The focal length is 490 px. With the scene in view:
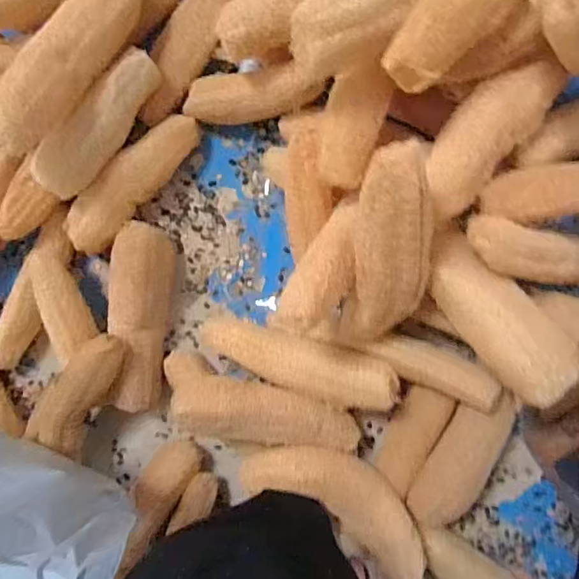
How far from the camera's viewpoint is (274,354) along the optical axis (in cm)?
62.8

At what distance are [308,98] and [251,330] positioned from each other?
0.975 ft

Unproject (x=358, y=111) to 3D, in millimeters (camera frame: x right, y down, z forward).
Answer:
(74, -189, 527)

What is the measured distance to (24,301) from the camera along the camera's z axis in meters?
0.70

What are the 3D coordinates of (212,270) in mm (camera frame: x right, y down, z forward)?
(-112, -28, 724)

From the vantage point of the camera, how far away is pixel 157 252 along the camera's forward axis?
0.67 m

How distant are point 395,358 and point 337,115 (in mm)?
299

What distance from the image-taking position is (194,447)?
71.1 centimetres

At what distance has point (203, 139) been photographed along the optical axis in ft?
2.34

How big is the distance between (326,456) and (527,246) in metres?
0.34

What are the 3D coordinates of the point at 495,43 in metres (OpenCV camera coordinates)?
(0.205, -0.246, 0.494)

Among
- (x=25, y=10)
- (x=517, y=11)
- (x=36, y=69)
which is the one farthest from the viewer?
(x=25, y=10)

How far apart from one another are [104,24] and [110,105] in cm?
9.0

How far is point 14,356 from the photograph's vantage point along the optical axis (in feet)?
2.44

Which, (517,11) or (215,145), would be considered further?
(215,145)

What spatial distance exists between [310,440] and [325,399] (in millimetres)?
59

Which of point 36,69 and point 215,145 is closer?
point 36,69

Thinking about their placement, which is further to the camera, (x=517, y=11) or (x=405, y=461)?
(x=405, y=461)

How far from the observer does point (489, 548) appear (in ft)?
2.28

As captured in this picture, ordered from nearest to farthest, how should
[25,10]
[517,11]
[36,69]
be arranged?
[517,11] < [36,69] < [25,10]

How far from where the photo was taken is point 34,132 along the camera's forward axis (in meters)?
0.56

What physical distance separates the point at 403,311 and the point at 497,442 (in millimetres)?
220

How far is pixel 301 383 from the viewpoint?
61.8 cm
